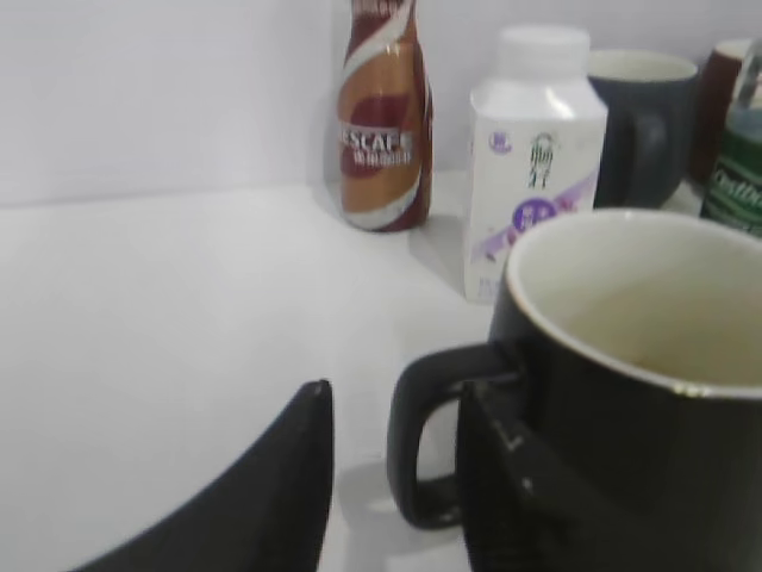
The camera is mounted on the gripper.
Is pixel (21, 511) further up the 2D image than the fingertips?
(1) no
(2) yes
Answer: 1
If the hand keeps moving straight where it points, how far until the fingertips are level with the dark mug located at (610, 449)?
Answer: 0.9 cm
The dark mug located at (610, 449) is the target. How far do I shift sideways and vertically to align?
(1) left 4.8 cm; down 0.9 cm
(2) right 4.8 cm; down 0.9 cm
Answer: 2
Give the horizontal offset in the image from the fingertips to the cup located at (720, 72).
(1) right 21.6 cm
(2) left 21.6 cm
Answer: 1
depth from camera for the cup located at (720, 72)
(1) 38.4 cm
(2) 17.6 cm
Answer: 1
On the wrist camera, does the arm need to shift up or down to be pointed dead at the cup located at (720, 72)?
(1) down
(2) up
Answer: 2
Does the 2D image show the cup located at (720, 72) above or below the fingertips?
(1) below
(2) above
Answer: 2
